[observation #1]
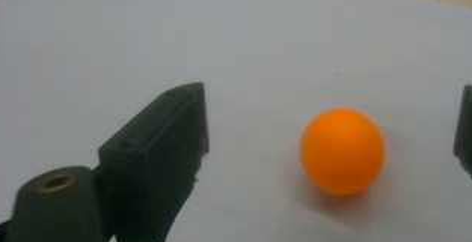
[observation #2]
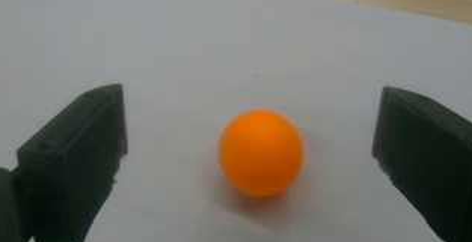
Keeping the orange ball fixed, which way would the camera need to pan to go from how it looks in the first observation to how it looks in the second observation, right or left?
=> Right
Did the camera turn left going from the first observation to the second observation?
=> No
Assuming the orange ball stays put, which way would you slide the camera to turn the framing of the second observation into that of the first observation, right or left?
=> Left
